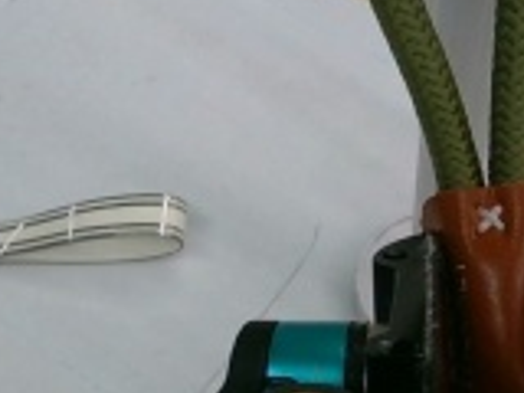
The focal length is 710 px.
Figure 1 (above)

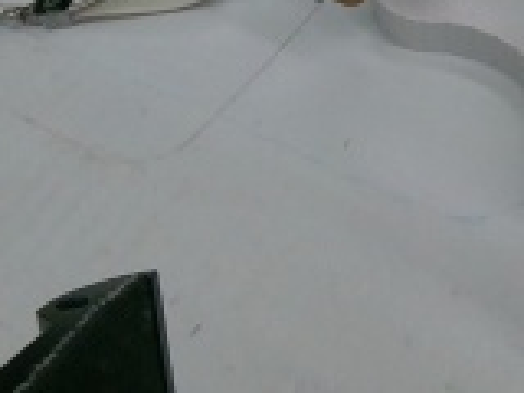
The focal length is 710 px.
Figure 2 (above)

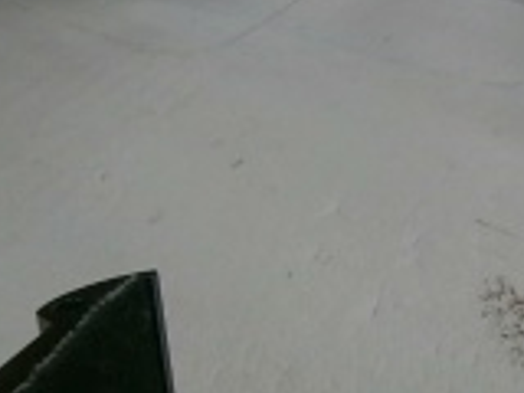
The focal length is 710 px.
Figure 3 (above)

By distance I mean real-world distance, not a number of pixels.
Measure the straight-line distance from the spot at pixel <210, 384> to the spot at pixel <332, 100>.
roughly 122 millimetres
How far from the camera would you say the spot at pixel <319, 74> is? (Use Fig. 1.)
roughly 322 millimetres
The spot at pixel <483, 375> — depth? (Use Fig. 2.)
roughly 202 millimetres
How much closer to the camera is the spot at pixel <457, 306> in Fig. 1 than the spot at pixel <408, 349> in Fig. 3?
85 millimetres
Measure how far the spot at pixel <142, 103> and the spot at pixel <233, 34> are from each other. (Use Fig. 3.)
roughly 53 millimetres
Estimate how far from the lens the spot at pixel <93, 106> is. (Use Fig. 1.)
roughly 327 millimetres
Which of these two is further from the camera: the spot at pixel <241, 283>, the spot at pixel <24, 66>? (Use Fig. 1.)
the spot at pixel <24, 66>
